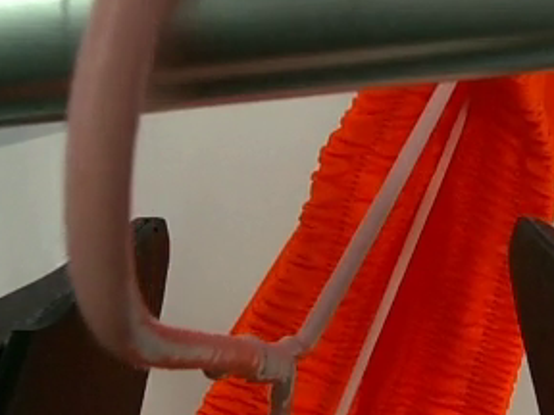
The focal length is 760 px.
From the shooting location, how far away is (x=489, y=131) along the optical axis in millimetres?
231

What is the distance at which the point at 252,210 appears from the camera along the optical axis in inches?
24.07

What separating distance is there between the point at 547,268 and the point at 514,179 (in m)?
0.115

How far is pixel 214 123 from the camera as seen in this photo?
648 mm

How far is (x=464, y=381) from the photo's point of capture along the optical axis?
25.4 centimetres

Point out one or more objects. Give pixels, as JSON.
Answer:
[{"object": "pink hanger", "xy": [135, 54]}]

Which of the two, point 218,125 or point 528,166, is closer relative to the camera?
point 528,166

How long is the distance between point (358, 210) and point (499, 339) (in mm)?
66

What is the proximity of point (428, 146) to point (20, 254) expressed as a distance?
1.499 ft

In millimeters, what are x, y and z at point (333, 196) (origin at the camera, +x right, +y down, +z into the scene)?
(18, -3, 230)

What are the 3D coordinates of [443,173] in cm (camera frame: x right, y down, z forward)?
(5.7, -1.2, 25.4)

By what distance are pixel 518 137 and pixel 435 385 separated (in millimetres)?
92

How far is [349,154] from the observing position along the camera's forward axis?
0.229 meters

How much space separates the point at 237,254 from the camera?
0.598 metres

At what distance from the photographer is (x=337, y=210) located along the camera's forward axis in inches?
9.08

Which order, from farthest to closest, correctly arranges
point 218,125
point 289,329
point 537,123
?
1. point 218,125
2. point 289,329
3. point 537,123

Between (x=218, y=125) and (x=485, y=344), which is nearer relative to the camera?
(x=485, y=344)

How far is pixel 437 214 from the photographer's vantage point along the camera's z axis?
0.264 m
